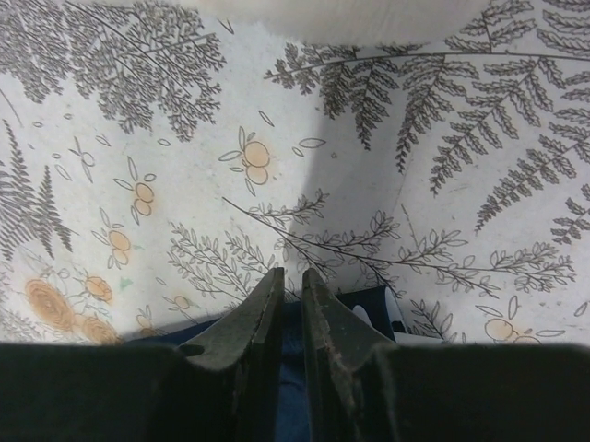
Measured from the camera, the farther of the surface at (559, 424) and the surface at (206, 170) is the surface at (206, 170).
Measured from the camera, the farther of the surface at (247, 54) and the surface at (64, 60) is the surface at (64, 60).
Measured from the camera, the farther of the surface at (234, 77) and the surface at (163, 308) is the surface at (163, 308).
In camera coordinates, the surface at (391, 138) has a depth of 0.12 meters.
